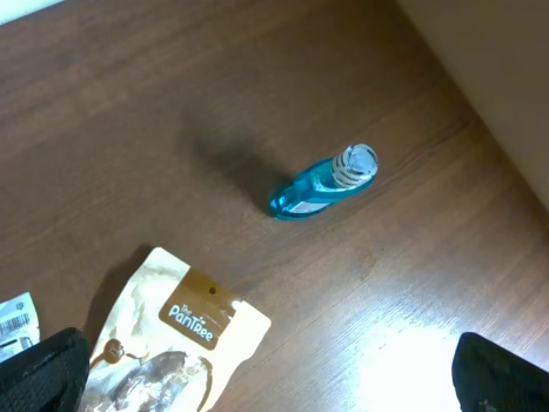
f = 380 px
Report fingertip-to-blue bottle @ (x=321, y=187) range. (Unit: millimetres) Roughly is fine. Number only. 263
